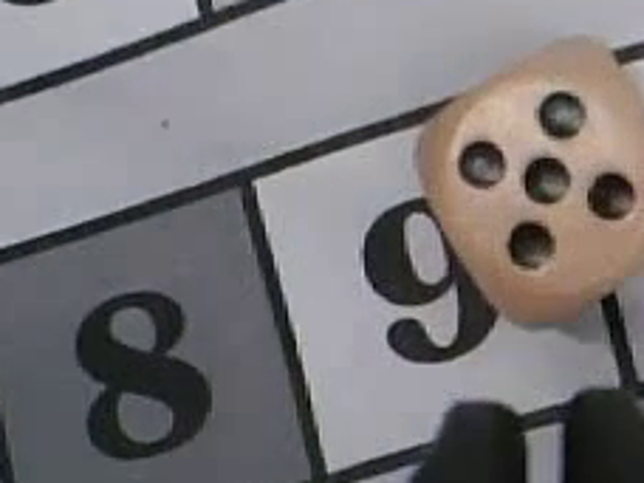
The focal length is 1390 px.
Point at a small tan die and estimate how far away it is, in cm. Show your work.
Location: (555, 182)
Endpoints: (489, 81), (618, 283)
Size in pixels = √((618 − 489)² + (283 − 81)²) = 240 px
Physical size ≈ 2.9 cm
Depth = focal length × physical size / size in pixels = 1390 × 2.9 / 240 = 16.8 cm
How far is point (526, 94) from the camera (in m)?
0.167
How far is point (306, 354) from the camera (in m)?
0.199
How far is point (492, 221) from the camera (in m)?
0.167
